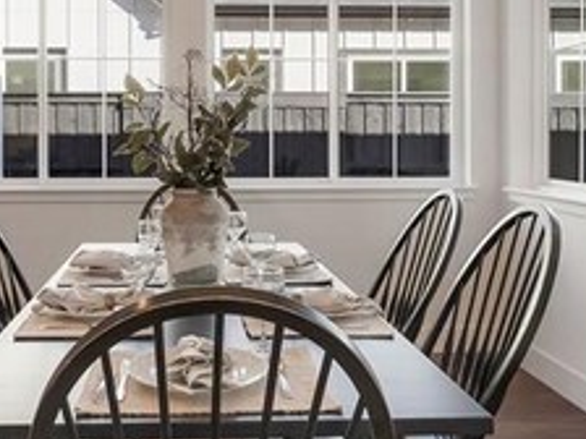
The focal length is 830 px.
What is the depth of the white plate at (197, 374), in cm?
152.3
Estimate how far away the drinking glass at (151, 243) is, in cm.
265.2
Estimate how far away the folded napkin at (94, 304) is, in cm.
212.9
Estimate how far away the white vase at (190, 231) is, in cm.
205.9
